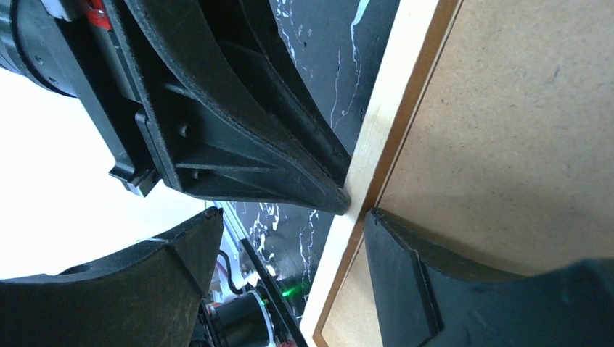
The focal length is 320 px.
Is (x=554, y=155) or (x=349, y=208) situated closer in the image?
(x=554, y=155)

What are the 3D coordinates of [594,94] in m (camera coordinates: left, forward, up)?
(-0.066, 0.071, 0.018)

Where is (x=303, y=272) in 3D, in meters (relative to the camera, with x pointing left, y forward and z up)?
(0.003, 0.268, -0.085)

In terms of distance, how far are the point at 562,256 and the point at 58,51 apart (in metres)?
0.156

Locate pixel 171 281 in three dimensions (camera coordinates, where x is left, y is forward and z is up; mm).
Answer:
(40, 92, -32)

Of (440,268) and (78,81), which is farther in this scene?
(78,81)

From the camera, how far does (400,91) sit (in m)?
0.109

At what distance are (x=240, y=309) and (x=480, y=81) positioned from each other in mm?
324

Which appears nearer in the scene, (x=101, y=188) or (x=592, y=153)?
(x=592, y=153)

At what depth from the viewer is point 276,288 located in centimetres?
34.4

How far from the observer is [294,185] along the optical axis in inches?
5.63

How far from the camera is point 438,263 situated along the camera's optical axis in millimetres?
79

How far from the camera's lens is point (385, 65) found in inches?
4.44

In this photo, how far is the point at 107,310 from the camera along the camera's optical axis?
63 mm

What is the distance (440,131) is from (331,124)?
0.272 ft

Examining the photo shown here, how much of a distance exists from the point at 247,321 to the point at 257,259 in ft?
0.251

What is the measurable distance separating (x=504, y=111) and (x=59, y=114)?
1.660 feet

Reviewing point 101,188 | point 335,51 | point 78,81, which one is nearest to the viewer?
point 78,81

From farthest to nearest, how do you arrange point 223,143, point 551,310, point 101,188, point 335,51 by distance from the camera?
point 101,188 → point 335,51 → point 223,143 → point 551,310

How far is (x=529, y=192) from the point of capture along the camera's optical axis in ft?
0.287

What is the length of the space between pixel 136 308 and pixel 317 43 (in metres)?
0.157

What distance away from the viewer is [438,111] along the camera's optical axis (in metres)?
0.108

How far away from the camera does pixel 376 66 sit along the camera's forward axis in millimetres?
144
